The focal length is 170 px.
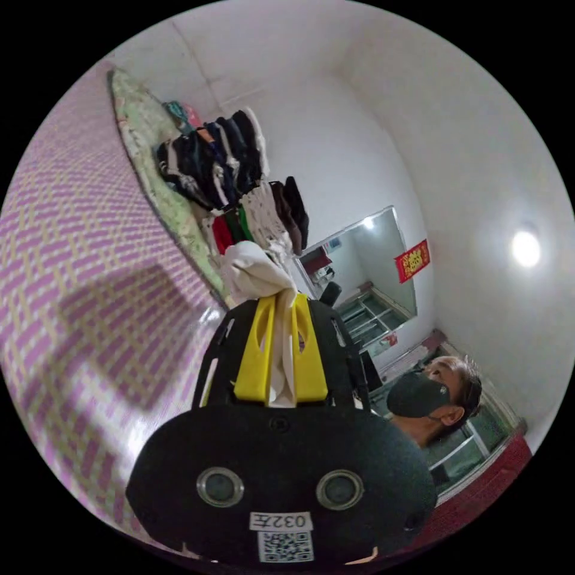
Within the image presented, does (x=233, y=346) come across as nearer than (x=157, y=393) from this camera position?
Yes

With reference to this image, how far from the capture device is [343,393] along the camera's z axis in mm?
60

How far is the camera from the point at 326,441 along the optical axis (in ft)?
0.133

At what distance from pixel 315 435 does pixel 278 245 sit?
656 mm

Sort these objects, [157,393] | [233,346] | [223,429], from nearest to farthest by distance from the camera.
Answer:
[223,429]
[233,346]
[157,393]

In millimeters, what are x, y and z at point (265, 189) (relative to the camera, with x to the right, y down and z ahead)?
(-108, -453, 644)

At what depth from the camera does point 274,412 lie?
49 mm

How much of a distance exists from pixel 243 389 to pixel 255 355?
18mm

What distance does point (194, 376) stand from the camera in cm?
30.7

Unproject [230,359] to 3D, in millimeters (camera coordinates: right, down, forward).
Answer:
(-28, 31, 74)

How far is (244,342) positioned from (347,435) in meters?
0.063

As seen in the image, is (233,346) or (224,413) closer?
(224,413)

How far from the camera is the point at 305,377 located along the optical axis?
6.8 cm

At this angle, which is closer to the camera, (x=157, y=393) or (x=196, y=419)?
(x=196, y=419)

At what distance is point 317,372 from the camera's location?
7.0 centimetres

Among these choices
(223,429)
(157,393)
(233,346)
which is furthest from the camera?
(157,393)

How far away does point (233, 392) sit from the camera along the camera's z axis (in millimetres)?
62

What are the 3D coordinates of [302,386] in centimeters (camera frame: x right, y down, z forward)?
(0.5, 3.9, 6.4)

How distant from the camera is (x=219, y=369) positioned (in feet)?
0.226

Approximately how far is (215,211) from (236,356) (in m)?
0.856

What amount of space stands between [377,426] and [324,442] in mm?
20

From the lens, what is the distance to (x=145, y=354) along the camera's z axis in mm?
227

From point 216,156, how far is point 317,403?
0.912 m
